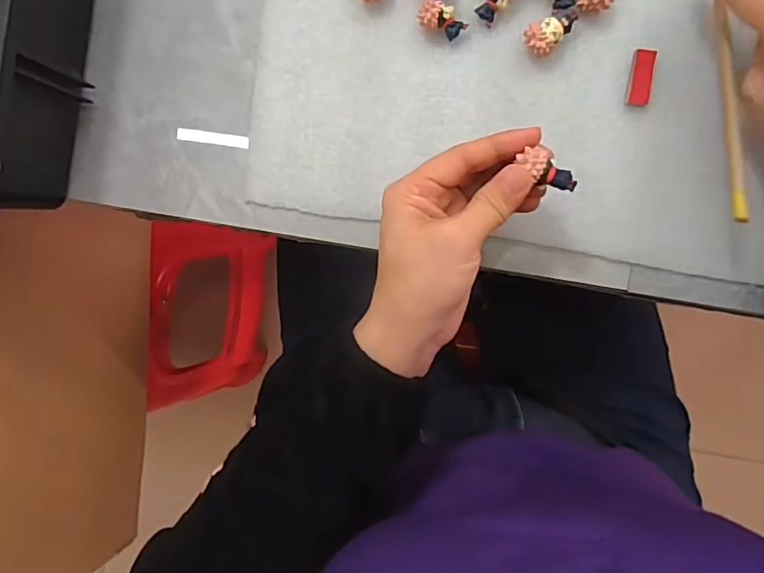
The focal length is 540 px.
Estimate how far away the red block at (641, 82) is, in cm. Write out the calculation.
Endpoints: (646, 49), (636, 108)
True span: about 3.6 cm
Span in the image = sqrt((646 - 636)^2 + (108 - 49)^2) = 60 px
Distance from the camera = focal length * true span / span in the image = 540 * 3.6 / 60 = 32.4 cm
